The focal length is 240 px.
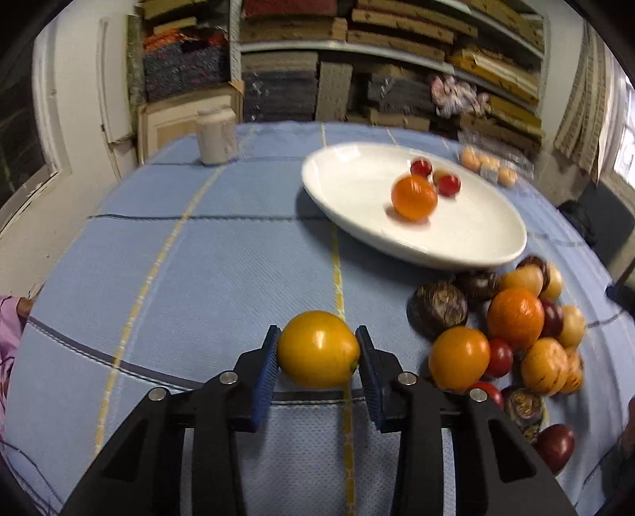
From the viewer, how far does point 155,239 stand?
20.5cm

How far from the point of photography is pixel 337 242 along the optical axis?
213mm

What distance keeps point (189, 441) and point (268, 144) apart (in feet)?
1.458

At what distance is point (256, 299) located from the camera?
0.168 m

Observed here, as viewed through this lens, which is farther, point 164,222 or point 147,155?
point 147,155

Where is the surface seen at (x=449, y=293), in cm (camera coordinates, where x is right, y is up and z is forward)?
(8.9, -1.6, 14.9)

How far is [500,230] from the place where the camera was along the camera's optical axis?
0.222 m

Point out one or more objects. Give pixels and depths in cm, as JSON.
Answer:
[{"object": "white plate", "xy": [357, 222], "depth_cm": 16.8}, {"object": "blue tablecloth", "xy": [199, 254], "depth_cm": 19.5}, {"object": "yellow fruit", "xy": [318, 348], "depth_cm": 9.5}, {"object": "white jar", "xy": [215, 137], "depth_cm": 29.9}, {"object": "blue checked cloth", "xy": [199, 278], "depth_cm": 17.7}]

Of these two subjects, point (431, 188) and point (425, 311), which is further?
point (431, 188)

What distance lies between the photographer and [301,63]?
2.978 feet

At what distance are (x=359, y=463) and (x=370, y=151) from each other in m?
0.352

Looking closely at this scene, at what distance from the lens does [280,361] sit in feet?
0.338

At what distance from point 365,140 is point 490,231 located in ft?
1.064

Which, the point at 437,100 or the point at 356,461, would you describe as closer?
the point at 356,461

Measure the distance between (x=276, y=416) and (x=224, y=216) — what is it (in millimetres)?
195

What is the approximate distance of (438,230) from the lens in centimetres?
22.4

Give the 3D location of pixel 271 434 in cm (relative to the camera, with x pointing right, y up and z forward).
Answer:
(-2.5, -8.8, 10.7)

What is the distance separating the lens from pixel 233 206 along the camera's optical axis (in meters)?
0.247
